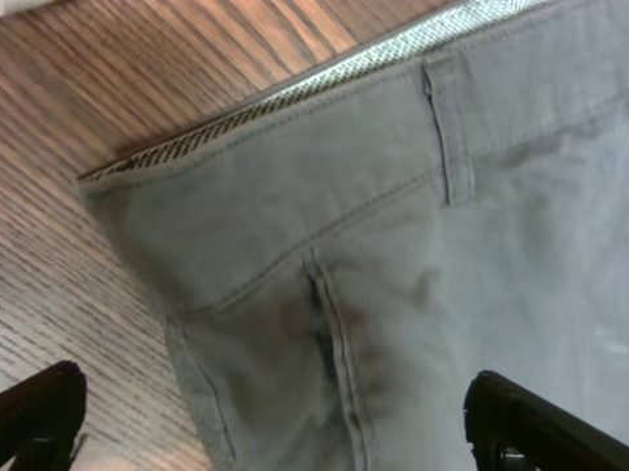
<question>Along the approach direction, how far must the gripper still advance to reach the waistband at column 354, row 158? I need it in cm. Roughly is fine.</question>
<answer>approx. 7 cm</answer>
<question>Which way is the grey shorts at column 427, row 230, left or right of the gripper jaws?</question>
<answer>right</answer>
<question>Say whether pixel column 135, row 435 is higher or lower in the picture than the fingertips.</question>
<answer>lower</answer>
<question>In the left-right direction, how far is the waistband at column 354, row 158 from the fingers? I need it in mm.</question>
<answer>right by 25 mm</answer>
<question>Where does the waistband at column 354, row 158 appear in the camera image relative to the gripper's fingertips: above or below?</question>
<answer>above</answer>
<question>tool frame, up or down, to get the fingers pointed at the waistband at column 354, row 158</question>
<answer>up</answer>
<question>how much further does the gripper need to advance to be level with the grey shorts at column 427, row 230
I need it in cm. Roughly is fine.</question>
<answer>approx. 7 cm</answer>
